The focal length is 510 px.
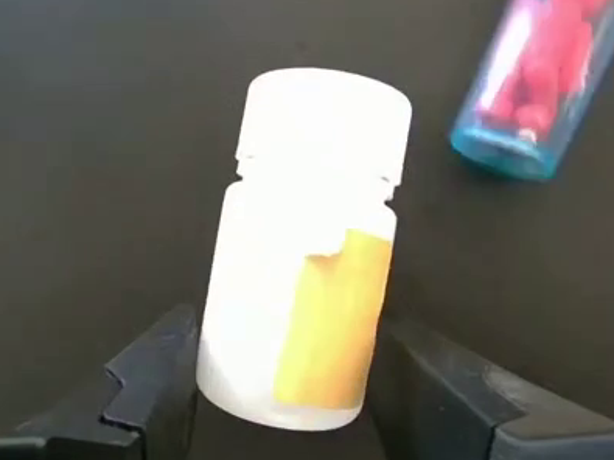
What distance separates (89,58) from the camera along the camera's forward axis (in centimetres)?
14.4

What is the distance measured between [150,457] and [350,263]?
42 millimetres

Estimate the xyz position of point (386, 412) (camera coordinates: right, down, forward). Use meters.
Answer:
(0.014, 0.032, 0.091)

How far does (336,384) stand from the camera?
0.086 metres

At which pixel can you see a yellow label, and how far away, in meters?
(334,328), 0.084 meters

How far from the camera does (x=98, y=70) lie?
0.143 metres

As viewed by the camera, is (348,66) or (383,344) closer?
(383,344)

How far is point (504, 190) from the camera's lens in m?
0.126

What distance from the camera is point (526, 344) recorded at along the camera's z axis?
12.2 centimetres

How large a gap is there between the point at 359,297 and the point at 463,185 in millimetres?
55

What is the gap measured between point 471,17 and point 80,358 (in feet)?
0.447

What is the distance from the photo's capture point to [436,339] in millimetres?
88

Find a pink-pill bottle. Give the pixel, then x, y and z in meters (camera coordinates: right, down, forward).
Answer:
[554, 62], at (0.050, -0.034, 0.111)

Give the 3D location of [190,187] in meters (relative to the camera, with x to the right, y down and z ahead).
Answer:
(-0.032, -0.012, 0.136)

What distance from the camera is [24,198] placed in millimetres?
141

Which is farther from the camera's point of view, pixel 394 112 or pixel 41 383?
pixel 41 383

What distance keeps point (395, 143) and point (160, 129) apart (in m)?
0.076

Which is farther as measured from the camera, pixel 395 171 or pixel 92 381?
pixel 395 171

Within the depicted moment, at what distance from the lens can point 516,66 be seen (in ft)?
0.368
